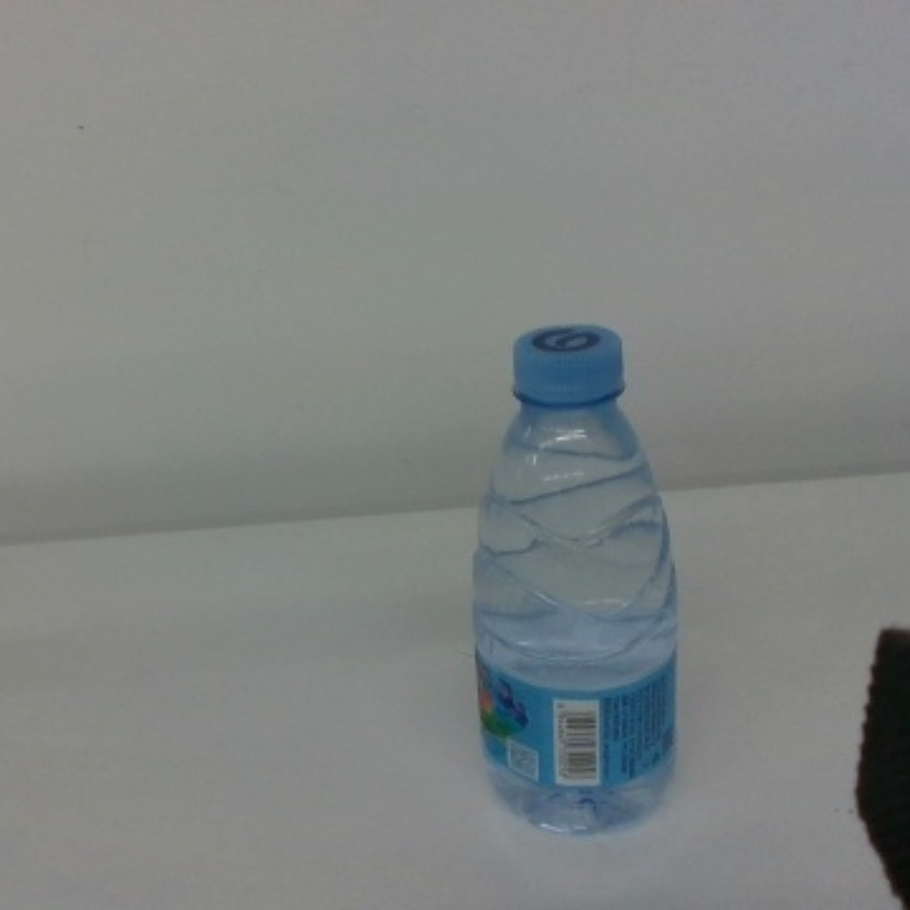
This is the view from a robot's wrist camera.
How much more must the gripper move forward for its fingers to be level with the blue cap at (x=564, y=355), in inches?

8.0 in

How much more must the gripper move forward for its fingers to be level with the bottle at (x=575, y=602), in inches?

7.8 in

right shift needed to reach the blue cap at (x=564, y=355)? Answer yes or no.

Yes

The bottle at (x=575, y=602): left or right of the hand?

Right

